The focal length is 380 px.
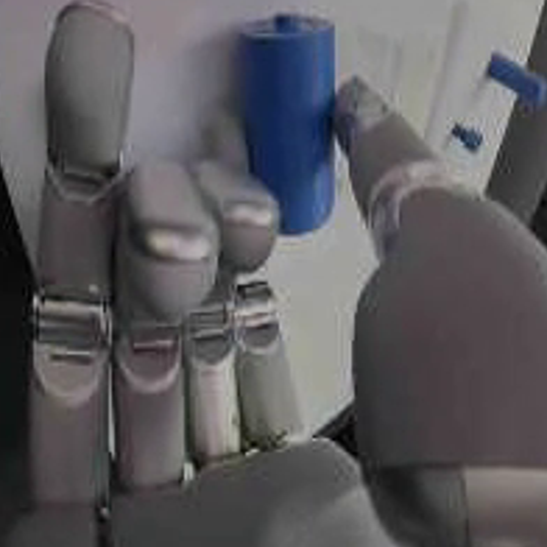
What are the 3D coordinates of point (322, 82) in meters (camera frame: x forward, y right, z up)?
(0.117, 0.016, 0.051)

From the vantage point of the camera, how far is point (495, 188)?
1.239 ft

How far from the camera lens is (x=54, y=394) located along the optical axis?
0.076 m

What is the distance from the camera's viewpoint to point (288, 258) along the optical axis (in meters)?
0.194

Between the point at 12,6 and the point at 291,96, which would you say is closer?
the point at 12,6

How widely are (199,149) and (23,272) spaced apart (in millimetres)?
75

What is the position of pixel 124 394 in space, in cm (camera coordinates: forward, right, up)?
(9.0, -3.8, -2.5)

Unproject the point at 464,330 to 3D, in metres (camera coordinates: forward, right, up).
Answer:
(0.052, 0.029, -0.007)

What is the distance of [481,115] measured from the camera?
0.250m

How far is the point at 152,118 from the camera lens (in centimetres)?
11.8

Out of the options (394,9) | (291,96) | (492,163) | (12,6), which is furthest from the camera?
(492,163)

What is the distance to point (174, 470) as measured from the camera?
3.77 inches

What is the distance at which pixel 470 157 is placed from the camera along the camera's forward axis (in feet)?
0.907

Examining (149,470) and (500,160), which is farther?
(500,160)

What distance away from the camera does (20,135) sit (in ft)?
0.312

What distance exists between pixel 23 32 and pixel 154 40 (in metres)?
0.040

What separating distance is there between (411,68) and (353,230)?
8.2 cm

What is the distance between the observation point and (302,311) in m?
0.230

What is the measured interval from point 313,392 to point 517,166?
1.120 feet

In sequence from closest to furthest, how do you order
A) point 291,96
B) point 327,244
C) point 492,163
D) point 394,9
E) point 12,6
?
point 12,6
point 291,96
point 394,9
point 327,244
point 492,163

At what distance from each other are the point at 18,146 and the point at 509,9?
0.293 m

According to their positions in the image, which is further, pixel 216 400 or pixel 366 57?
pixel 366 57

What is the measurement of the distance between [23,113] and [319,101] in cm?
9.4
